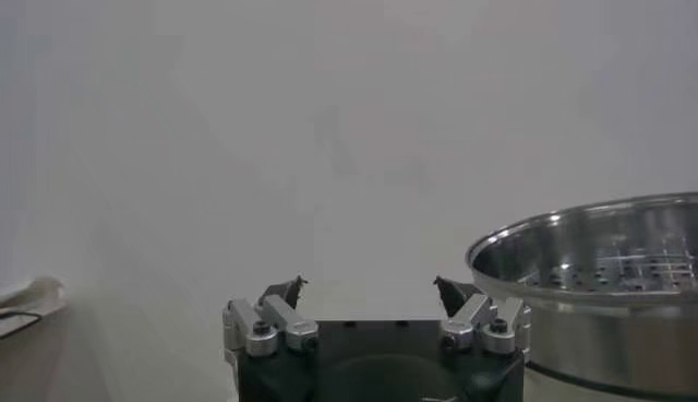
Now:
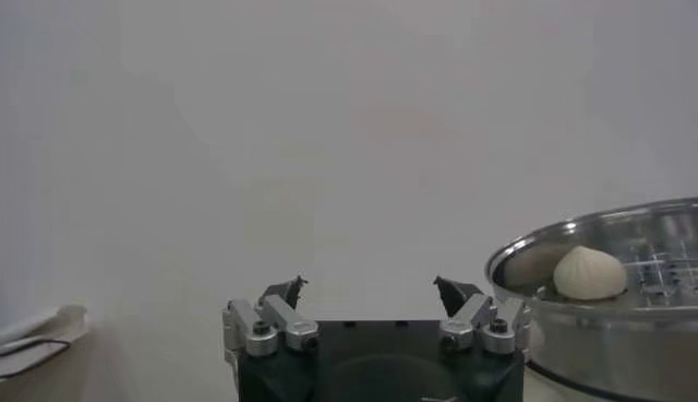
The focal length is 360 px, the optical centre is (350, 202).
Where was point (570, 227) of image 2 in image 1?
[554, 219]
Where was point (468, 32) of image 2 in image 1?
[464, 19]
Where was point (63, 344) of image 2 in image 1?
[36, 317]
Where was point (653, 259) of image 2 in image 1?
[634, 254]
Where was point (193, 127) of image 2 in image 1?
[179, 101]
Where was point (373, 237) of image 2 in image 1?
[358, 223]
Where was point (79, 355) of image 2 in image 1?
[53, 328]
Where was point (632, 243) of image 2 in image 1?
[614, 237]
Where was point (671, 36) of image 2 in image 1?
[666, 35]
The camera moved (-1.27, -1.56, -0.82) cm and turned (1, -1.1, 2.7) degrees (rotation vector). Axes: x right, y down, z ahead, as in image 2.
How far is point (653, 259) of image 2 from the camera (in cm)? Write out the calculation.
Same point in image 1: (634, 254)
Lens distortion: small
Without the rotation = (634, 254) rotated by (-1, 1.1, -2.7) degrees = (648, 247)
Shift in y = 247 − 259 = -12 px
Pixels from centre = 247 − 202 = 45 px
Depth = (focal length × move down − pixels from centre × move ahead) / shift = (360 × (-1.56) − 45 × (-0.82)) / (-12) = (-561.6 − (-36.9)) / (-12) = -524.7 / (-12) = 43.7 cm
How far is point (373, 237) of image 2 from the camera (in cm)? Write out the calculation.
Same point in image 1: (358, 223)
Lens distortion: small
Without the rotation = (358, 223) rotated by (-1, 1.1, -2.7) degrees = (366, 229)
Shift in y = 229 − 237 = -8 px, too small to triangulate
Depth ≈ 65.0 cm
